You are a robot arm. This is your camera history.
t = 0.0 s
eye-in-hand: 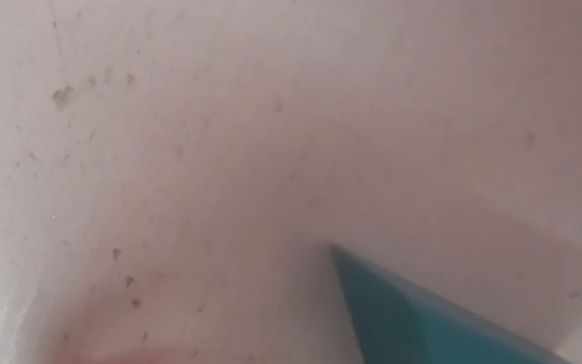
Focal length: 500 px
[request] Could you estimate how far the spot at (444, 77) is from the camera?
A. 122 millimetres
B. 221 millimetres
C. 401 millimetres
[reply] A
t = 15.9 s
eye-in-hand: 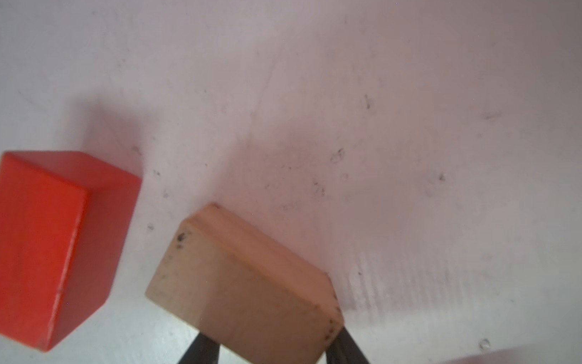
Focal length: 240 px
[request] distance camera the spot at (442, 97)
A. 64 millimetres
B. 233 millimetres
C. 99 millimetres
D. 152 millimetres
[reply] C
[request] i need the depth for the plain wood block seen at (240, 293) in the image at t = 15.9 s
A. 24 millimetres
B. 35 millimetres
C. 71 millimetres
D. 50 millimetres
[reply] C
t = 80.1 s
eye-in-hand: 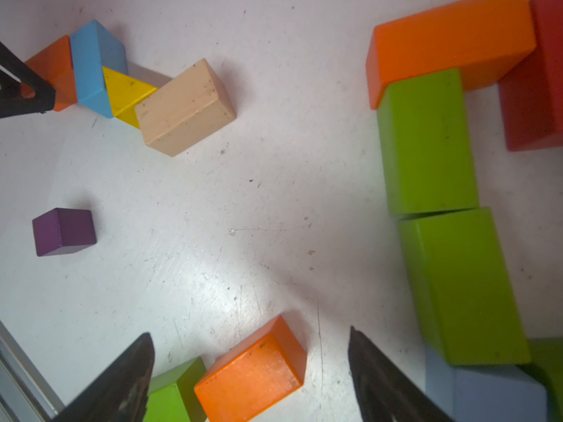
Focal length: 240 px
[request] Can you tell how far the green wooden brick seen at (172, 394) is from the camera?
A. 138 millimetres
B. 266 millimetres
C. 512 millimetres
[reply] A
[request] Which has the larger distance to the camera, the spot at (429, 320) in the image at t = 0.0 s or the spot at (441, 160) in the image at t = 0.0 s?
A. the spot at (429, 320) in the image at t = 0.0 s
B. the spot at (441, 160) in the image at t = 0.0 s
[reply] B
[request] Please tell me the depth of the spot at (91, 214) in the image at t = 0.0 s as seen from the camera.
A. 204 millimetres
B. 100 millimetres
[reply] B
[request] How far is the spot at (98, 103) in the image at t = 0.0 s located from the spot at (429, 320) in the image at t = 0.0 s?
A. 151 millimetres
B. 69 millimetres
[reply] B
